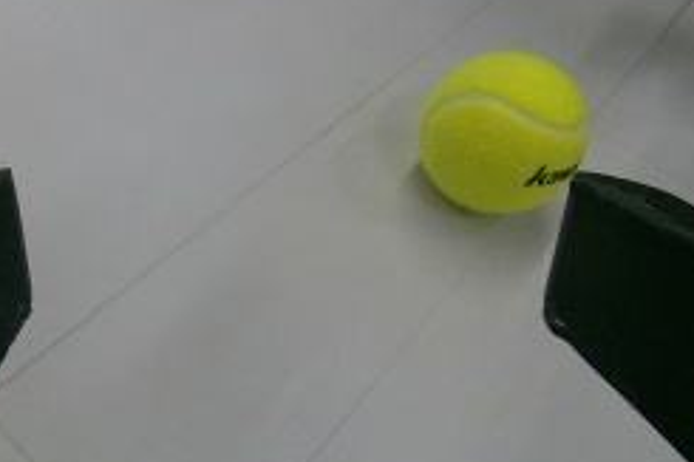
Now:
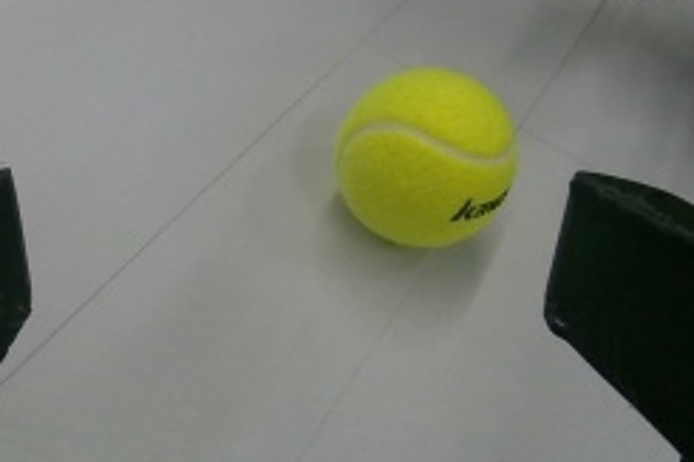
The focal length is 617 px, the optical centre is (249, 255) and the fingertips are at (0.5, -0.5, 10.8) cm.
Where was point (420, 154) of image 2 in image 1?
[501, 121]
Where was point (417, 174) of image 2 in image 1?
[498, 139]
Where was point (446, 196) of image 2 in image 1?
[522, 161]
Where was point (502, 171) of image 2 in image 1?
[575, 143]
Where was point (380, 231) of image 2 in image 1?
[456, 195]
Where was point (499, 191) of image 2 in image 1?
[571, 161]
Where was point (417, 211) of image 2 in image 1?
[494, 174]
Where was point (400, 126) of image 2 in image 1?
[485, 96]
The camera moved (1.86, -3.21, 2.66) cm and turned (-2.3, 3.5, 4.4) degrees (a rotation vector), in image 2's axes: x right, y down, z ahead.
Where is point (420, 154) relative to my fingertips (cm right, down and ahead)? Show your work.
Match in image 1: (501, 121)
Lens distortion: small
Without the rotation = (501, 121) rotated by (2.3, -3.5, -4.4) degrees = (449, 81)
Shift in y = 81 - 154 = -73 px
Pixels from centre = 81 - 255 = -174 px
Depth = (focal length * move down - pixels from centre * move ahead) / shift = (617 * (-3.21) - (-174) * 2.66) / (-73) = (-1980.57 - (-462.84)) / (-73) = -1517.73 / (-73) = 20.8 cm
Right of the camera = (x - centre x) * depth / focal length = (420 - 249) * 20.8 / 617 = 5.8 cm
Down from the camera = (y - centre y) * depth / focal length = (154 - 255) * 20.8 / 617 = -3.4 cm
Offset = (right, down, depth) - fingertips = (5.8, -3.4, 20.8) - (0.5, -0.5, 10.8) = (5.3, -2.9, 10.0) cm
Would closing now pinch that exact spot? no
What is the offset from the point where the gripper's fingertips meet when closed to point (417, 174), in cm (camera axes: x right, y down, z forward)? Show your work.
Match in image 1: (498, 139)
Lens distortion: small
Without the rotation = (498, 139) rotated by (2.3, -3.5, -4.4) degrees = (447, 99)
Shift in y = 99 - 174 = -75 px
Pixels from centre = 99 - 255 = -156 px
Depth = (focal length * move down - pixels from centre * move ahead) / shift = (617 * (-3.21) - (-156) * 2.66) / (-75) = (-1980.57 - (-414.96)) / (-75) = -1565.61 / (-75) = 20.9 cm
Right of the camera = (x - centre x) * depth / focal length = (417 - 249) * 20.9 / 617 = 5.7 cm
Down from the camera = (y - centre y) * depth / focal length = (174 - 255) * 20.9 / 617 = -2.7 cm
Offset = (right, down, depth) - fingertips = (5.7, -2.7, 20.9) - (0.5, -0.5, 10.8) = (5.2, -2.2, 10.1) cm
Would closing now pinch that exact spot? no
